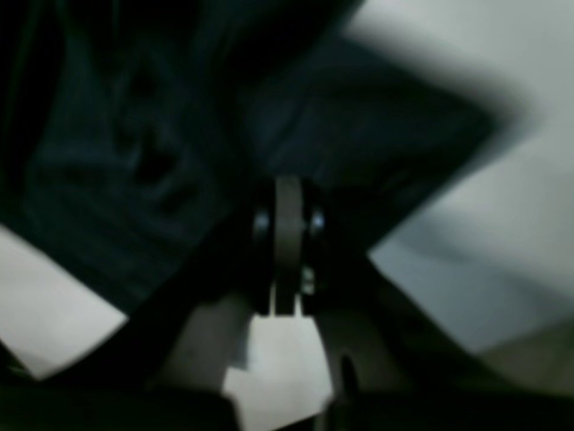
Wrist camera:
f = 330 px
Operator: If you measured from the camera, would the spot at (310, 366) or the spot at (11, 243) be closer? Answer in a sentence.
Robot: Pretty sure it's the spot at (310, 366).
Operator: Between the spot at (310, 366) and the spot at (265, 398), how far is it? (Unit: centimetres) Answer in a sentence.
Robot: My estimate is 5 cm.
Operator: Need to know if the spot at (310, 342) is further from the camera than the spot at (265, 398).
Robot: No.
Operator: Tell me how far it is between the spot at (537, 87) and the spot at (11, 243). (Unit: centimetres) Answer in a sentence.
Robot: They're about 34 cm apart.
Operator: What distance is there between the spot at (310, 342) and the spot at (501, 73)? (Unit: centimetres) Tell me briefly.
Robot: Approximately 14 cm.
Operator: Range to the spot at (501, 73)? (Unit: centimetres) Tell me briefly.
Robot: Roughly 10 cm.
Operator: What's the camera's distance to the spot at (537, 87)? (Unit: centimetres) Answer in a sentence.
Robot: The camera is 9 cm from the spot at (537, 87).
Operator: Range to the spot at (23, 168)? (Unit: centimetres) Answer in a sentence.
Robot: I'd estimate 21 cm.
